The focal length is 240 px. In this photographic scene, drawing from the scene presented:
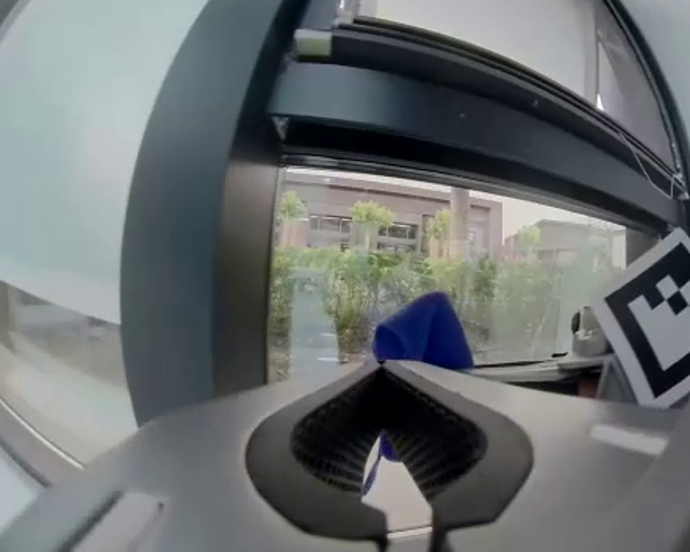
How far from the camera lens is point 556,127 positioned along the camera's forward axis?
0.581ft

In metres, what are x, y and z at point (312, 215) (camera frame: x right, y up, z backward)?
(-0.042, 0.075, -0.288)

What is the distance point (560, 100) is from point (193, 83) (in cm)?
36.9

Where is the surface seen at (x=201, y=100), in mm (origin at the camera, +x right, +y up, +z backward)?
(-108, 120, -133)

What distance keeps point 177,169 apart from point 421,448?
208mm

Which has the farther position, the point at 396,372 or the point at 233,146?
the point at 233,146

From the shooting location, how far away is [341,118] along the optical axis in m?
0.173

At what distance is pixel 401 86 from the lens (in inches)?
6.77

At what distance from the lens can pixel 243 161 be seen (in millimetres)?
157

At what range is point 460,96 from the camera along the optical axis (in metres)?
0.174

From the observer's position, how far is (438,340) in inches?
6.23

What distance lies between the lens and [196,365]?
0.497 ft

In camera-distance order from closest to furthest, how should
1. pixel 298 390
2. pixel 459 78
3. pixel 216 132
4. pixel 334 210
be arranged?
pixel 298 390 < pixel 216 132 < pixel 459 78 < pixel 334 210

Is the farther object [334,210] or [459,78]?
[334,210]

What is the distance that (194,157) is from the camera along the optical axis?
0.452 ft

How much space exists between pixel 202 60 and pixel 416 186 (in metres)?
0.264

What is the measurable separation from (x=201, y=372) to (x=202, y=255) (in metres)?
0.080

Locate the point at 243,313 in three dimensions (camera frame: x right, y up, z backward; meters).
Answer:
(-0.085, -0.032, -0.196)

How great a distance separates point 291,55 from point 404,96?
0.112m

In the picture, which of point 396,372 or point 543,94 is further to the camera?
point 543,94

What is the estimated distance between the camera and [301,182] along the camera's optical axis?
0.266 metres

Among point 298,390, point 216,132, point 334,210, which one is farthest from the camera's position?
point 334,210

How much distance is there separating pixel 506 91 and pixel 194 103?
28.4 cm
